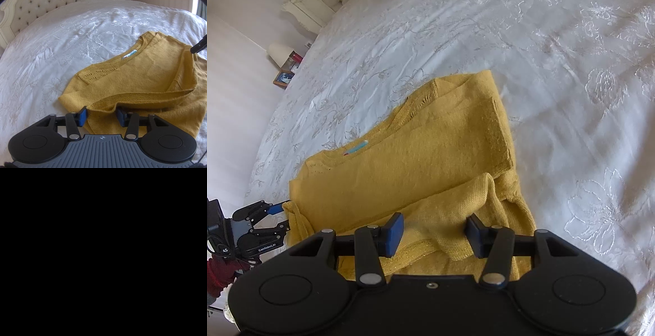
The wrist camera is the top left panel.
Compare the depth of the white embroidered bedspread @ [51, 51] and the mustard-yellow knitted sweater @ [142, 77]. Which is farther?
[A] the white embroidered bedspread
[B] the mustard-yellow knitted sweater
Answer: [A]
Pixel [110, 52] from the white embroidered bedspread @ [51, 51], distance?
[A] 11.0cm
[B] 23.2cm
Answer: [B]
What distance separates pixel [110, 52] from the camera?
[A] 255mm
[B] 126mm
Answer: [A]
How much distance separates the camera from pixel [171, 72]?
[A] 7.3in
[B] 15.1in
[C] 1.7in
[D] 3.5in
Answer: [A]
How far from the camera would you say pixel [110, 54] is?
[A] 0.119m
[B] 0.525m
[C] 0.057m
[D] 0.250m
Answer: [D]
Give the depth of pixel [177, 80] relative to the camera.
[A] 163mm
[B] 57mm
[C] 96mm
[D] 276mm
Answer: [A]
